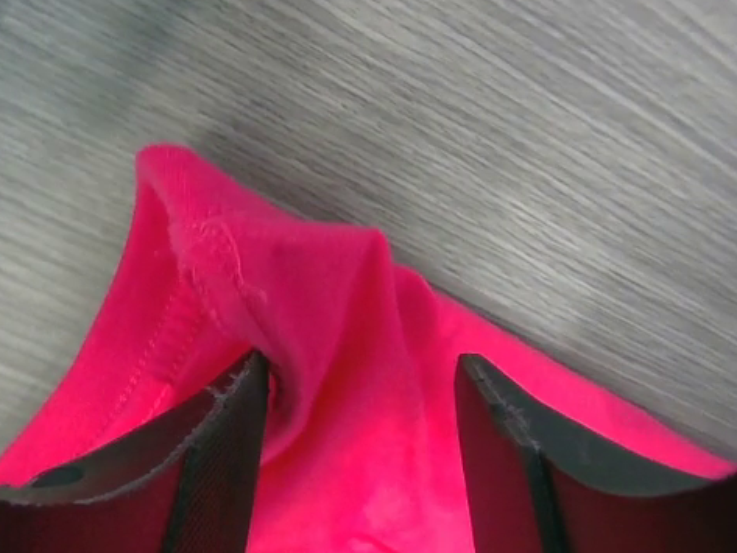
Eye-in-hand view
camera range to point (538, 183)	18.6cm.
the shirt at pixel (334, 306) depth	16.5cm.
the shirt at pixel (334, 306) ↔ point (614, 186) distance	9.7cm.
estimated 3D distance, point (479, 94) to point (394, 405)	9.4cm.
